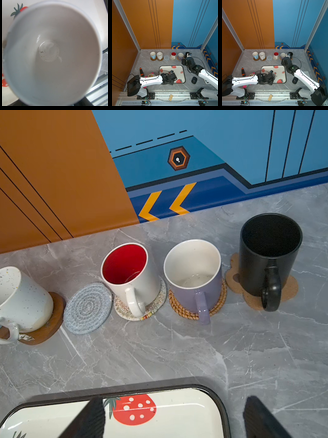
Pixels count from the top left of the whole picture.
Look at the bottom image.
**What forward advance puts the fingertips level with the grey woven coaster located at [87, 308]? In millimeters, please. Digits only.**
299

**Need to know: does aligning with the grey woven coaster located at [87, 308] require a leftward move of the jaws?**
Yes

